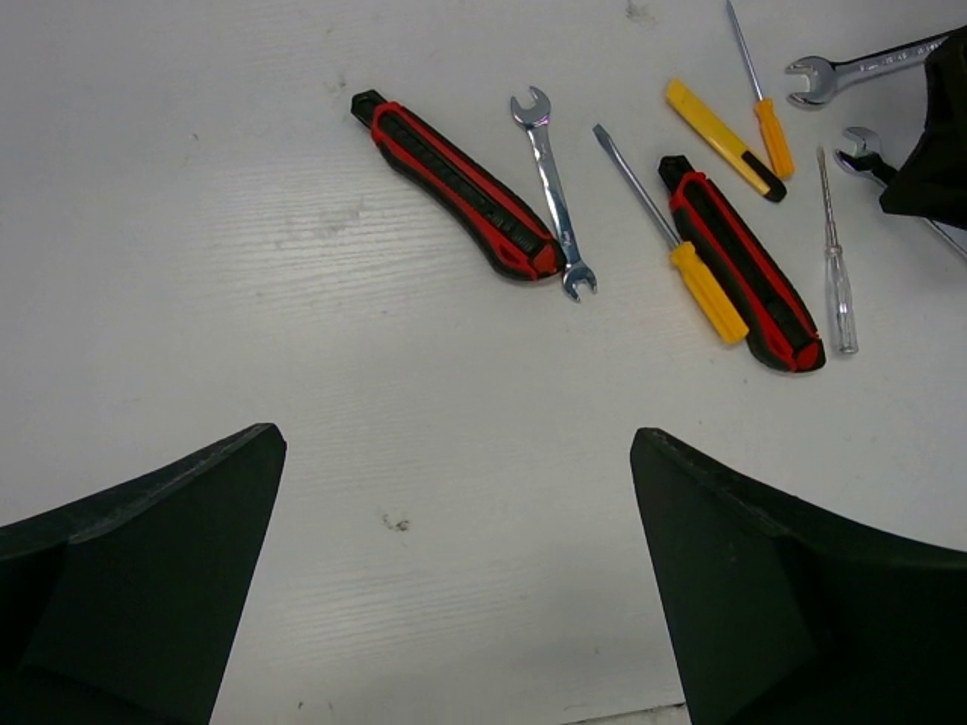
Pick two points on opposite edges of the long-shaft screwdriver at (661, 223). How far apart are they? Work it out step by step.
True span ≈ 16.0 cm
Endpoints: (596, 125), (739, 340)
Apparent span = √((739 - 596)² + (340 - 125)²) = 258 px
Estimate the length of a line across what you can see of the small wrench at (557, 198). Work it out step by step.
True span ≈ 11.3 cm
Endpoints: (530, 107), (582, 281)
Apparent span = √((582 - 530)² + (281 - 107)²) = 182 px
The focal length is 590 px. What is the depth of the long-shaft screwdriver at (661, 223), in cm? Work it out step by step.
Depth = focal length · true span / apparent span = 590 · 16.0 / 258 = 36.6 cm
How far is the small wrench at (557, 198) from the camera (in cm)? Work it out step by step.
Depth = focal length · true span / apparent span = 590 · 11.3 / 182 = 36.6 cm
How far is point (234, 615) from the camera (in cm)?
12.3
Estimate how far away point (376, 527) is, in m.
0.356
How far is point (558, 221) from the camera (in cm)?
36.5
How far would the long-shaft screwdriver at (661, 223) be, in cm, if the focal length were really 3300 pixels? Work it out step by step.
Depth = focal length · true span / apparent span = 3300 · 16.0 / 258 = 204.7 cm
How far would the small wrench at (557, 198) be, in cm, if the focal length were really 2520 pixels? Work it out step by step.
Depth = focal length · true span / apparent span = 2520 · 11.3 / 182 = 156.5 cm
